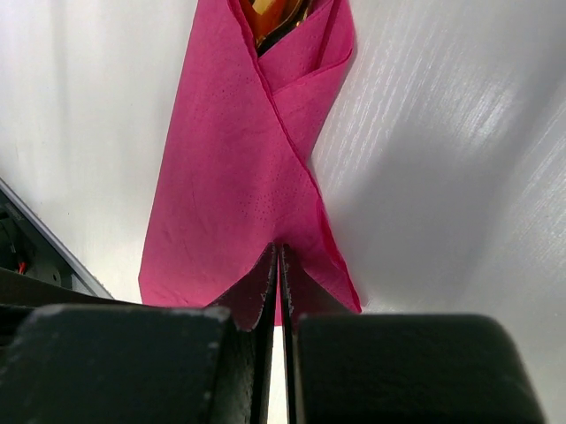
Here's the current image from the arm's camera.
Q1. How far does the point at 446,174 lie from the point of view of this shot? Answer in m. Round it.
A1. Roughly 0.11 m.

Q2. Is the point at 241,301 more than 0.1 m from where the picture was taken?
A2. No.

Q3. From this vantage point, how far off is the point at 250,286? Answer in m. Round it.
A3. Roughly 0.10 m.

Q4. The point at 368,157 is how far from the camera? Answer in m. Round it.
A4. Roughly 0.12 m.

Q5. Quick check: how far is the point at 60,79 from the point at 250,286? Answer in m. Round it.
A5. Roughly 0.22 m.

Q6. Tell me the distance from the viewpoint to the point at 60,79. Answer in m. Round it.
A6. Roughly 0.23 m.

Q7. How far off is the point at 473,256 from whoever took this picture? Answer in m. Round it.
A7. Roughly 0.11 m.

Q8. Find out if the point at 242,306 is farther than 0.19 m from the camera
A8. No.

